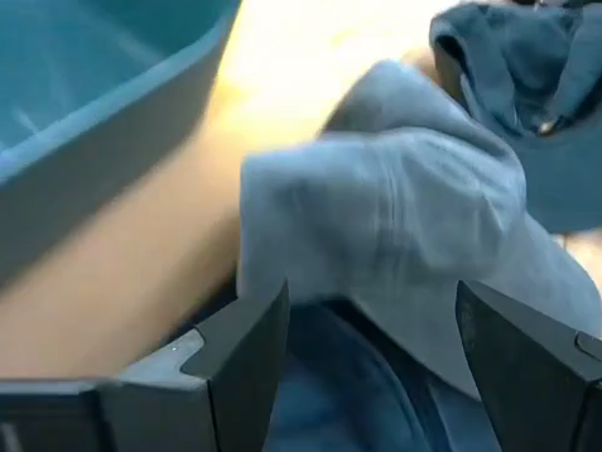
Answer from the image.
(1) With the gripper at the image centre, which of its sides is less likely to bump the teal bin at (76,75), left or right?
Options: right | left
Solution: right
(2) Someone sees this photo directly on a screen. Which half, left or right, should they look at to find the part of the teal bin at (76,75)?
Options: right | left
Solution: left
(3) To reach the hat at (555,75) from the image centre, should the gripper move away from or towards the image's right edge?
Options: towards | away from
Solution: towards
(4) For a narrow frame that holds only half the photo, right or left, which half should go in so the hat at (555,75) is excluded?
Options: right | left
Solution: left
